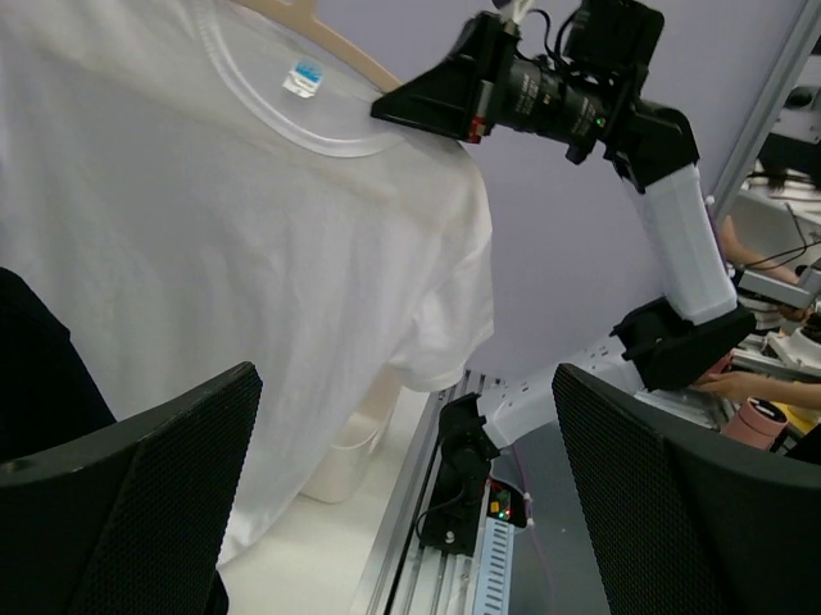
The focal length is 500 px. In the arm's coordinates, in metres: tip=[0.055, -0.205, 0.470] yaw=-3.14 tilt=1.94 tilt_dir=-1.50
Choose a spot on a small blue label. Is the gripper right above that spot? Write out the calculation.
Small blue label: pixel (303, 78)
Spot straight below the gripper: below the image
Gap right in the image ≈ -0.098 m
Gap up in the image ≈ 0.321 m
Image right, in the arm's axes = (cos(yaw), sin(yaw)) = (cos(-3.14), sin(-3.14)) = (-1.000, -0.002)
Image up, in the arm's axes = (-sin(yaw), cos(yaw)) = (0.002, -1.000)
Move = gap right × image right + gap up × image up = -0.098 × (-1.000, -0.002) + 0.321 × (0.002, -1.000) = (0.099, -0.321) m
Target = tip + move = (0.055, -0.205) + (0.099, -0.321) = (0.154, -0.526) m
Distance to move = √(0.099² + (-0.321)²) = 0.336 m
Lined up (within 0.02 m)? 0.336 ≥ 0.02, so no
